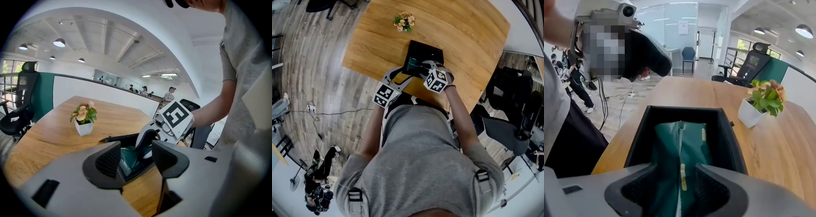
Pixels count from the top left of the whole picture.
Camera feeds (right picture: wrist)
<question>More than 4.6m between the camera and the surface at [612, 91]? Yes or no?</question>
<answer>No.</answer>
<question>The surface at [628, 145] and the surface at [666, 71]: which one is nearer to the camera? Answer in a sentence.</question>
<answer>It's the surface at [666, 71].</answer>
<question>Identify the one closer to the camera: the dark green tissue pack at pixel [680, 142] or the surface at [694, 110]. Tell me briefly.</question>
<answer>The dark green tissue pack at pixel [680, 142].</answer>
<question>How much extra distance from the camera does the surface at [705, 47] have compared with the surface at [735, 80]? (Unit: meters) Answer in a sentence.</question>
<answer>My estimate is 2.848m.</answer>
<question>I want to know how far the surface at [615, 131] is from the camera. (Unit: meters) Tell me briefly.</question>
<answer>About 1.133m from the camera.</answer>
<question>Between the surface at [628, 145] and the surface at [694, 110], how far is it? (Unit: meters) Tell me briefly.</question>
<answer>Roughly 0.175m in a straight line.</answer>
<question>Distance between the surface at [666, 71] and the dark green tissue pack at pixel [680, 142] please
(Unit: meters) Tell me briefly.</question>
<answer>approx 0.090m</answer>
<question>Say how far the surface at [615, 131] is from the surface at [705, 47]. (Unit: meters) Answer in a sentence.</question>
<answer>That's roughly 5.003m.</answer>
